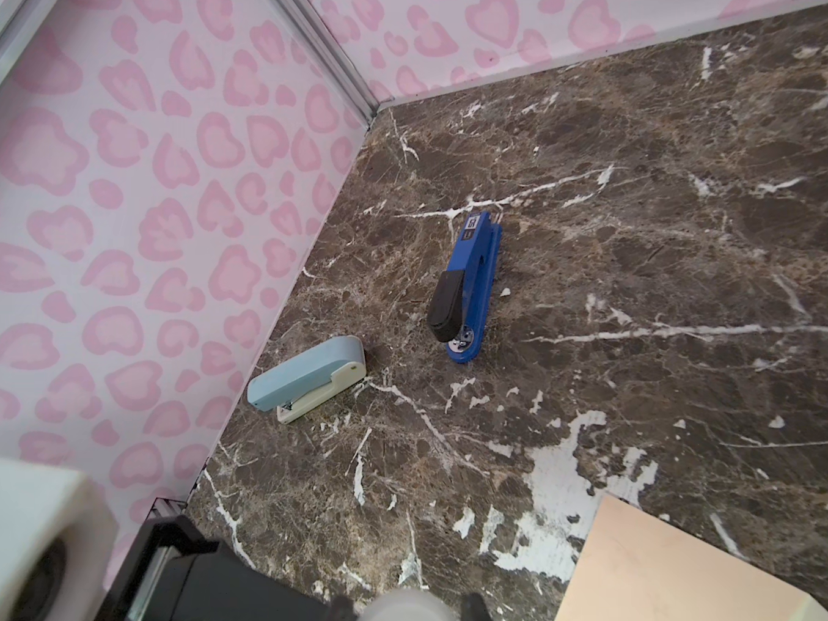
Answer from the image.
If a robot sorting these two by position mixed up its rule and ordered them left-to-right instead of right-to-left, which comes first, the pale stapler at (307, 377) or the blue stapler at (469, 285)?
the pale stapler
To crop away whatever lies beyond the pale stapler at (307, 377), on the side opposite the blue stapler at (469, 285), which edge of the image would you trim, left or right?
left
